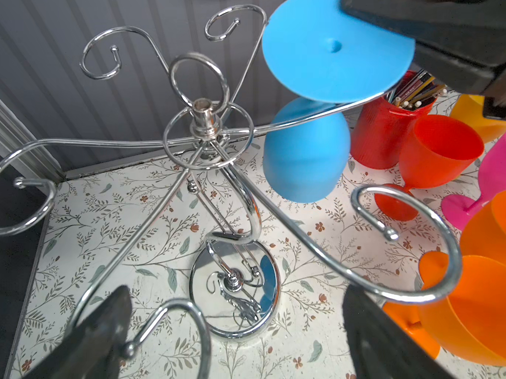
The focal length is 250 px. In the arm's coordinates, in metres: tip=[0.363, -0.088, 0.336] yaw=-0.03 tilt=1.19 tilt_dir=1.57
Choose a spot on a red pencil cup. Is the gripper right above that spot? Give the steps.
Red pencil cup: at (385, 123)
Spot straight below the gripper: (253, 368)
Gap right in the picture ≈ 0.250 m
Gap up in the picture ≈ 0.305 m
Picture right, in the arm's axes = (cos(yaw), sin(yaw)) = (cos(-0.03), sin(-0.03)) = (1.000, -0.030)
Picture up, in the arm's axes = (-sin(yaw), cos(yaw)) = (0.030, 1.000)
Move = gap right × picture right + gap up × picture up = 0.250 × (1.000, -0.030) + 0.305 × (0.030, 1.000) = (0.259, 0.297) m
New position = tip + move = (0.363, -0.088) + (0.259, 0.297) = (0.622, 0.209) m
Length of the move = √(0.259² + 0.297²) = 0.394 m
Lined up (within 0.02 m)? 0.394 ≥ 0.02, so no
